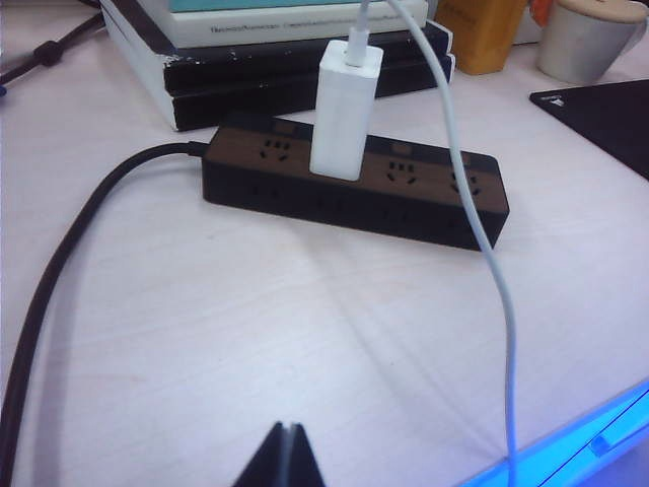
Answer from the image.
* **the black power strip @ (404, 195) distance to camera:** 29 cm
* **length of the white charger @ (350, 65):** 9 cm
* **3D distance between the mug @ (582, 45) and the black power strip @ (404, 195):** 37 cm
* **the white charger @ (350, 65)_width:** 3 cm
